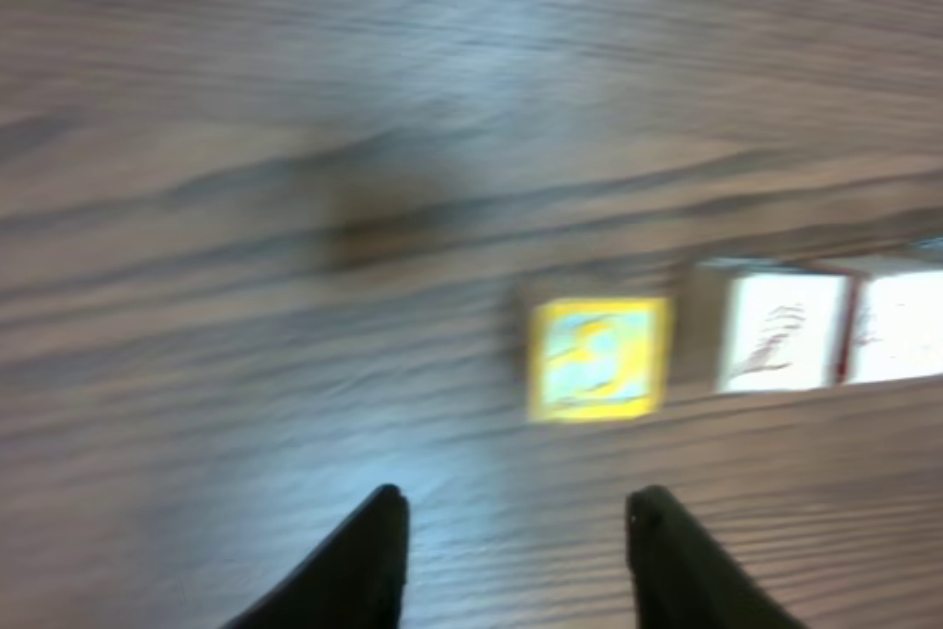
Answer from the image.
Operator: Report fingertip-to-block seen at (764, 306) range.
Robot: 3.3 inches
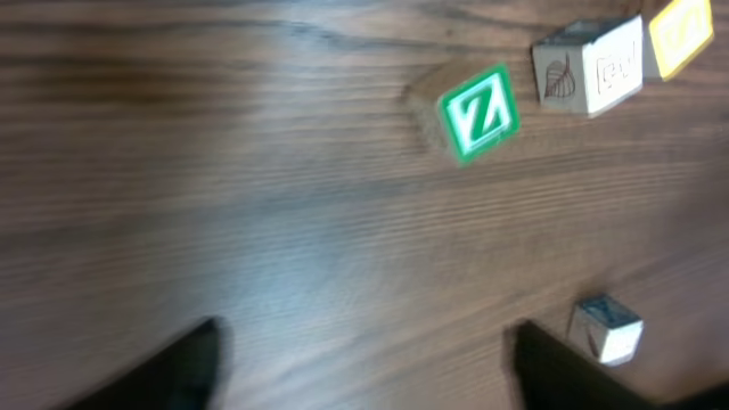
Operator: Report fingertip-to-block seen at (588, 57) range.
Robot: 5.8 inches
